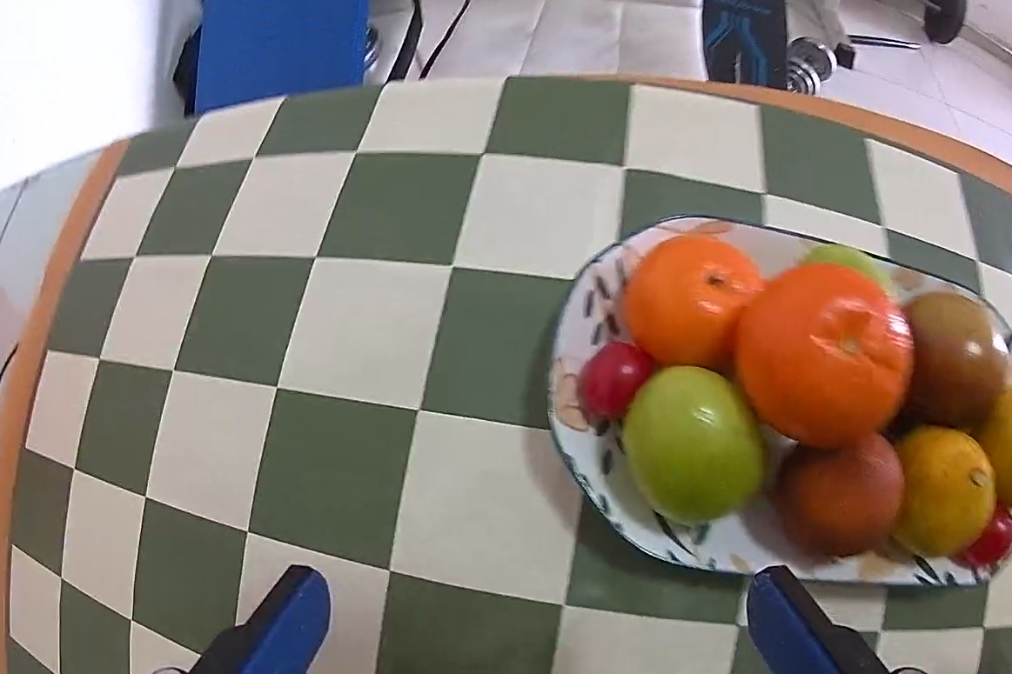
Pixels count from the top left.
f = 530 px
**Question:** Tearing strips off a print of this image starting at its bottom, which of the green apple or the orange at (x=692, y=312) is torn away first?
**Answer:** the green apple

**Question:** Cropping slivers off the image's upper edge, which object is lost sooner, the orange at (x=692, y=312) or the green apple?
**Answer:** the orange

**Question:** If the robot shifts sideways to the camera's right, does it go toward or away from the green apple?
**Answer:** toward

